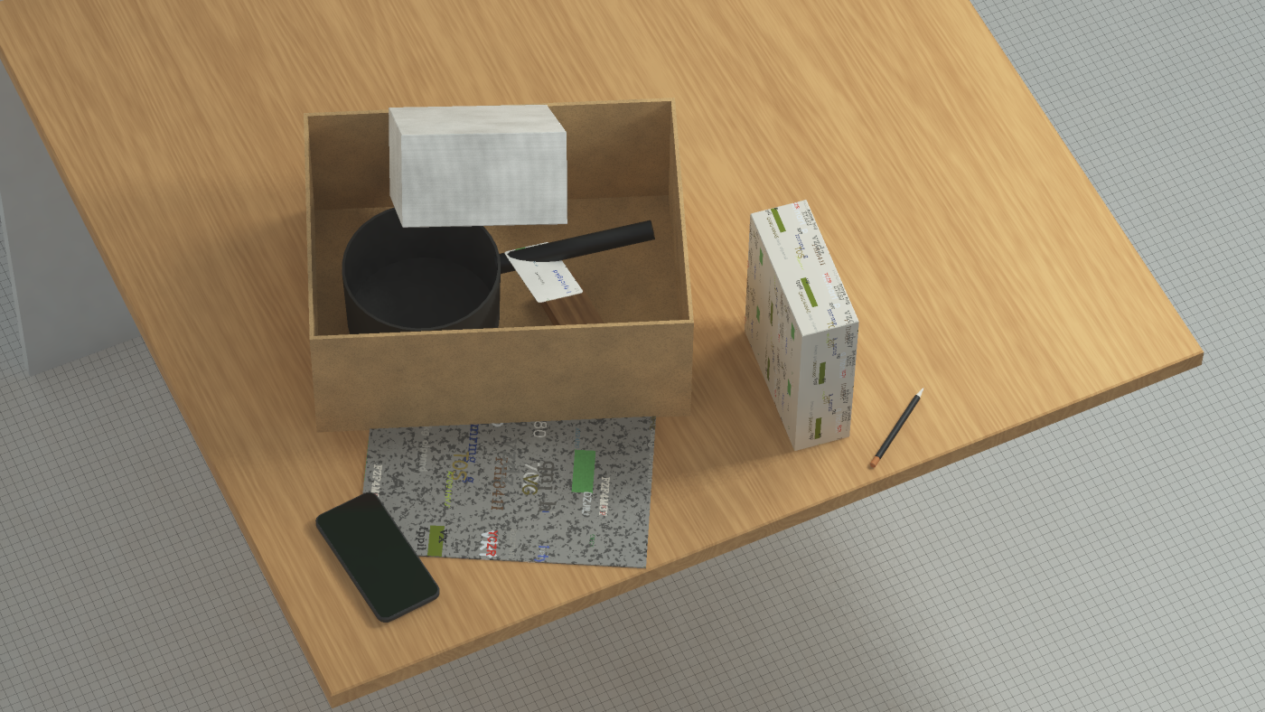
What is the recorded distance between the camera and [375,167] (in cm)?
519.8

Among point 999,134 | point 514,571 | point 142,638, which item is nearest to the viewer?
point 514,571

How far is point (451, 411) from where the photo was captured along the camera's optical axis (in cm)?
506.9

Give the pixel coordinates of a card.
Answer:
(546, 278)

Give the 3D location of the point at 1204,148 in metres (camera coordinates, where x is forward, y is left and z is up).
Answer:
(6.235, -0.749, 0.271)

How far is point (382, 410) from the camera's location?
16.599 feet

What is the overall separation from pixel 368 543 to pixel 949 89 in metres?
0.888

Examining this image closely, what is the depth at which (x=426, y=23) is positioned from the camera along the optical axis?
5.414m

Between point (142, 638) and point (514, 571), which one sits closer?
point (514, 571)

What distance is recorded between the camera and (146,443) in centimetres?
594.7

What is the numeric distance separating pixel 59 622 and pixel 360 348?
0.984 m

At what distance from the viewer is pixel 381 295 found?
5.183 metres

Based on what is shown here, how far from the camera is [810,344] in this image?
4.922m

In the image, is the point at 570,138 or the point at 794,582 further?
the point at 794,582

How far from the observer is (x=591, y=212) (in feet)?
17.243

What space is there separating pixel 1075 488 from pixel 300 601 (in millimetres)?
1318

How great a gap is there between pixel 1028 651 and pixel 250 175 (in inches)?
46.23

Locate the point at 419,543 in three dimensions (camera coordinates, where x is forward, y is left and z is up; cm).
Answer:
(500.2, 22.3, -19.7)
